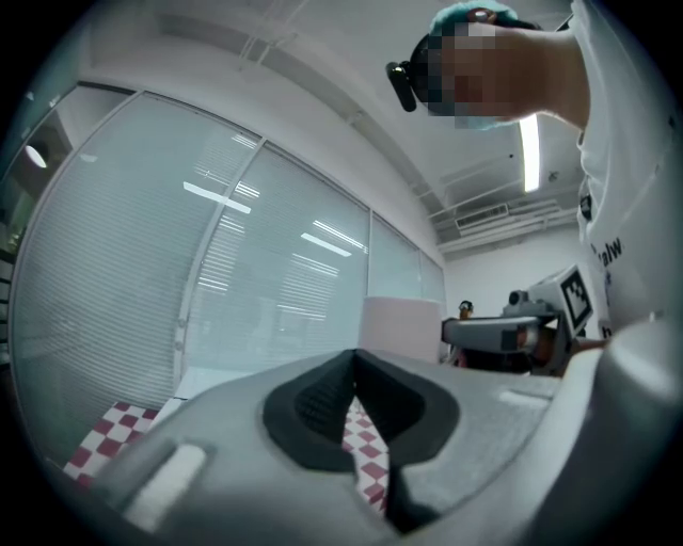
**Question:** what's the real distance the spot at pixel (348, 134) to the spot at pixel (295, 214)
I need it in cm. Return JSON.
**Answer:** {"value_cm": 161.2}

**Question:** From the camera's viewpoint, is the spot at pixel (295, 214) closer in than the spot at pixel (261, 306)? Return JSON.
**Answer:** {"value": false}

**Question:** the camera and the spot at pixel (347, 217) less than 200 centimetres apart? Return JSON.
**Answer:** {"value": true}

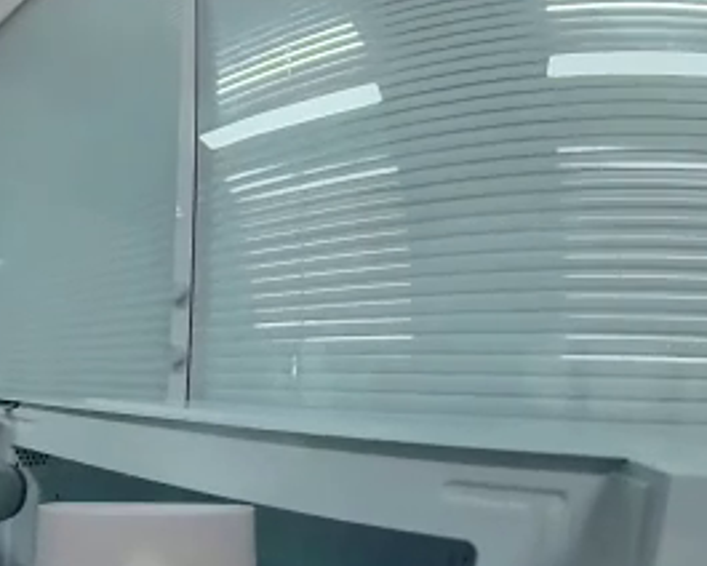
**Question:** what's the real distance the spot at pixel (374, 118) to the spot at pixel (366, 241)
I need it in cm. Return JSON.
**Answer:** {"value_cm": 18.2}

**Question:** From the camera's viewpoint, is the spot at pixel (132, 190) closer in than the spot at pixel (390, 289)? Return JSON.
**Answer:** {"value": false}

**Question:** the camera and the spot at pixel (268, 337) less than 100 centimetres apart? Return JSON.
**Answer:** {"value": true}

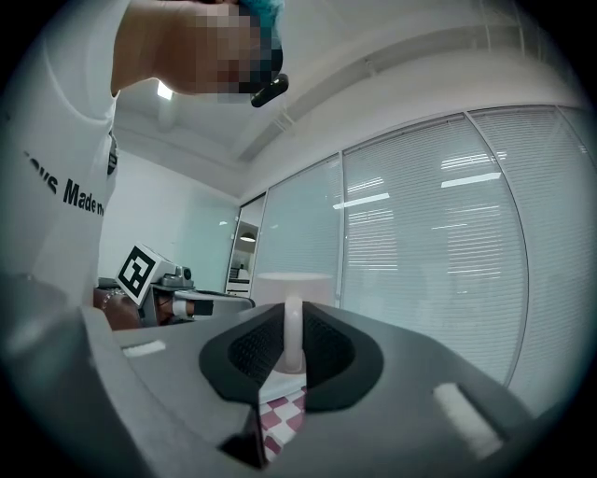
**Question:** what's the real distance the spot at pixel (268, 236) to the spot at pixel (351, 212)
I need it in cm. Return JSON.
**Answer:** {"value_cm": 110.0}

**Question:** From the camera's viewpoint, is the spot at pixel (267, 208) closer in than the spot at pixel (382, 181)? Return JSON.
**Answer:** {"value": false}

**Question:** the camera and the spot at pixel (381, 245) less than 30 centimetres apart? Return JSON.
**Answer:** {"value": false}

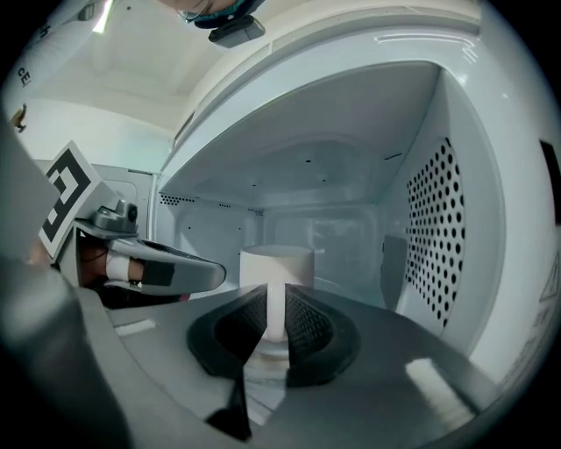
**Question:** what's the real distance the spot at pixel (173, 209) to the spot at pixel (173, 217)
I need it in cm. Return JSON.
**Answer:** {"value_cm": 1.6}

**Question:** the camera and the spot at pixel (188, 262) less than 6.2 centimetres apart? Return JSON.
**Answer:** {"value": false}

